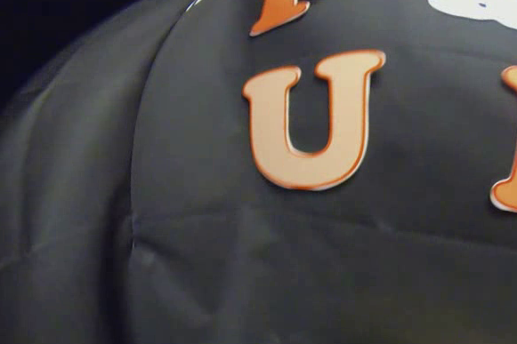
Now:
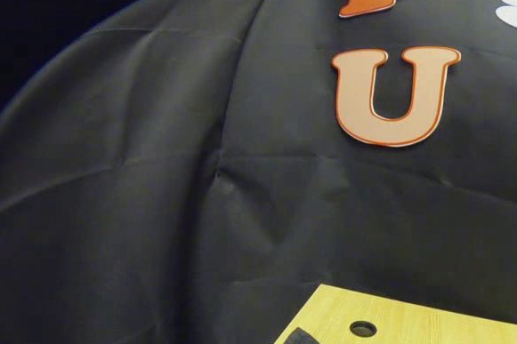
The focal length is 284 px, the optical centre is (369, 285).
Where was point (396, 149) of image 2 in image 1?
[322, 192]
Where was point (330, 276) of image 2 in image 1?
[278, 338]
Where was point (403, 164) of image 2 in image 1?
[332, 210]
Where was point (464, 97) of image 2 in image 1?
[395, 113]
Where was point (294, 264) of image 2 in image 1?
[236, 332]
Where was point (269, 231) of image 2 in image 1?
[200, 299]
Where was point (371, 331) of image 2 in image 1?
out of view
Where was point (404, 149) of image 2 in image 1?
[331, 191]
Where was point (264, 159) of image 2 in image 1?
[180, 219]
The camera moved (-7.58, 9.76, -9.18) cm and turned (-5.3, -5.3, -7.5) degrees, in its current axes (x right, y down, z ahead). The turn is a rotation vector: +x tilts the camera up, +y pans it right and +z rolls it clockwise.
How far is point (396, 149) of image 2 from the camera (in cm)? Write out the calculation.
Match in image 1: (322, 192)
Lens distortion: too large to triangulate
Depth ≈ 55.5 cm
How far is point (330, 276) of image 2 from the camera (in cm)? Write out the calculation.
Match in image 1: (278, 338)
Lens distortion: too large to triangulate
Depth ≈ 78.4 cm
